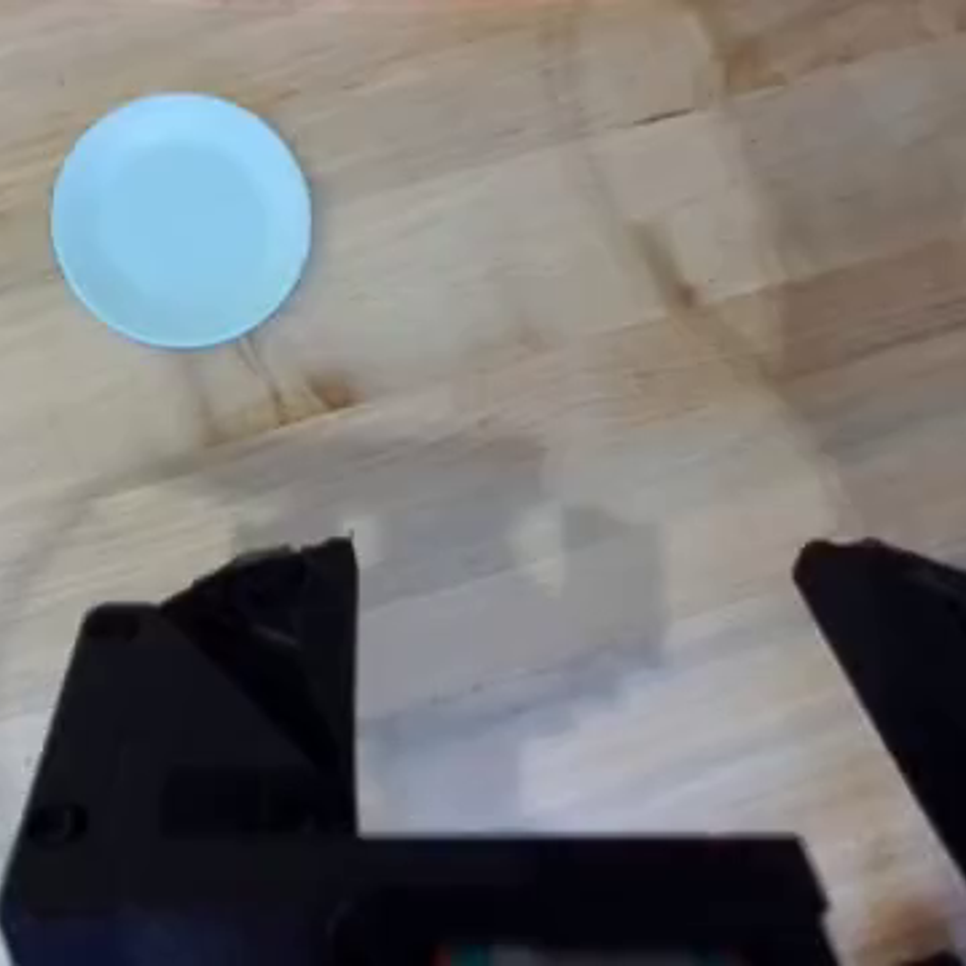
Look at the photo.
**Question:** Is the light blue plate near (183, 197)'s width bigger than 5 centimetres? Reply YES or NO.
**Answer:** YES

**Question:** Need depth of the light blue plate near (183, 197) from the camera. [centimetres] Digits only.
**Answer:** 44.0

